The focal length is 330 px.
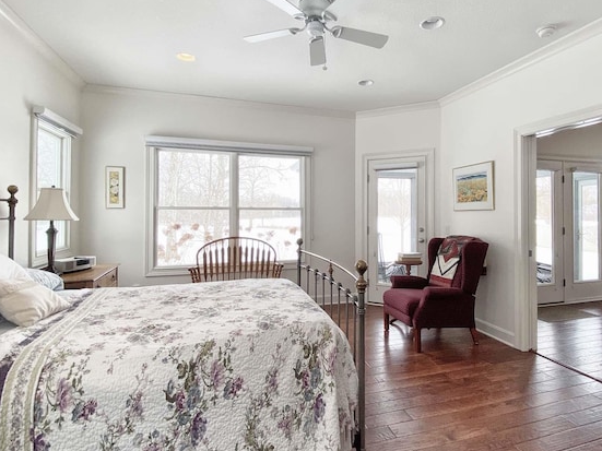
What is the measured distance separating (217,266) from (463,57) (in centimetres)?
334

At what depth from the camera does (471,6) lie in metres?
2.41

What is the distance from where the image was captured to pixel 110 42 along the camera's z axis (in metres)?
2.81

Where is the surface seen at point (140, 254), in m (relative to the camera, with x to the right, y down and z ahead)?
(-1.92, 0.35, 3.91)

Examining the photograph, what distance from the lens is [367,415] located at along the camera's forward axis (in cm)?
214

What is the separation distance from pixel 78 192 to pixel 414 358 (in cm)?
391

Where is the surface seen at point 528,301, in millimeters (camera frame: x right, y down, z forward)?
(2169, 734, 3281)

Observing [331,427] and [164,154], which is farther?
[164,154]

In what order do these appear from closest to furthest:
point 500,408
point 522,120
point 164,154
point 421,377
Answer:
point 500,408 → point 421,377 → point 522,120 → point 164,154

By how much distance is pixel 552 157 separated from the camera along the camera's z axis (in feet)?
15.8

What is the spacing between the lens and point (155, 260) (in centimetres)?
398

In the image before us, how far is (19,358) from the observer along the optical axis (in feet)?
3.78

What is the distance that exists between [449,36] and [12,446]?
3614 mm

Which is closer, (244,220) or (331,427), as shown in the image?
(331,427)

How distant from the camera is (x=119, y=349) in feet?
4.07

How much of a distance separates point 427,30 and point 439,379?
2744 mm

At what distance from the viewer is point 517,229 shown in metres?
3.31

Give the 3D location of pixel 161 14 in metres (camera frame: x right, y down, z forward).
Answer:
(-1.03, -1.55, 2.45)

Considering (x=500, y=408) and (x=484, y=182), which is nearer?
(x=500, y=408)

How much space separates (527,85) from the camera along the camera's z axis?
3.25 m

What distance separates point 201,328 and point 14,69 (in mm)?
2673

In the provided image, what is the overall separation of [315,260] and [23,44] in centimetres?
368

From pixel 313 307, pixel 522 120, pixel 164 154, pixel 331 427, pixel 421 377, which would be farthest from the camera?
pixel 164 154
